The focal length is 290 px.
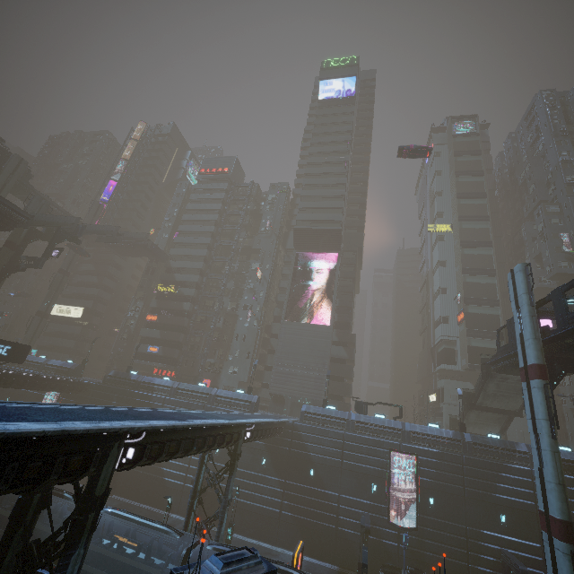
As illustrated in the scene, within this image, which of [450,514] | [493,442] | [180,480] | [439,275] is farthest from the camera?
[439,275]

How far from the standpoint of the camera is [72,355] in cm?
5994

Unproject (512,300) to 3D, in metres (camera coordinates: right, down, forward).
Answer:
(18.67, 1.15, 23.75)

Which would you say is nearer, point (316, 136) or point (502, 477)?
point (502, 477)

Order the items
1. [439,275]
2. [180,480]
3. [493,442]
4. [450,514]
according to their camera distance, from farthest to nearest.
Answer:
[439,275]
[180,480]
[493,442]
[450,514]

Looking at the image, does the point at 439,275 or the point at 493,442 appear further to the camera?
the point at 439,275

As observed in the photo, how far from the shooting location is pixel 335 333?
51781 millimetres

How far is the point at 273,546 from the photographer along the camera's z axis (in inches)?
1175

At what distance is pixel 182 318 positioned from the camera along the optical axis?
54.7 m

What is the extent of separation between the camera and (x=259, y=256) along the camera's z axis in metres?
59.8

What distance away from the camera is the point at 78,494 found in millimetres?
10039

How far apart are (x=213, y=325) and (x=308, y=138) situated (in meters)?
53.1

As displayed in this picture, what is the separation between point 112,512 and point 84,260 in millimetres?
66757

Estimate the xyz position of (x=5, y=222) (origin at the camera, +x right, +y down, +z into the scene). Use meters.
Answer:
(-34.90, -7.96, 35.62)

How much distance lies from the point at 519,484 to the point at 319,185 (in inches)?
2096

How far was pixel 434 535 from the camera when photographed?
27.5m

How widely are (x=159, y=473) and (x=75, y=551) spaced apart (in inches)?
1202

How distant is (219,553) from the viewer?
7895 millimetres

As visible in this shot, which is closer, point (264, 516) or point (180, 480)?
point (264, 516)

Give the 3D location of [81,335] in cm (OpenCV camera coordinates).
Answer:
(-4478, 1063, 6244)

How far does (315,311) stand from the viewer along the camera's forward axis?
234ft

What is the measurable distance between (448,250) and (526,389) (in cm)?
4405

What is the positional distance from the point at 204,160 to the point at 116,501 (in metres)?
68.5
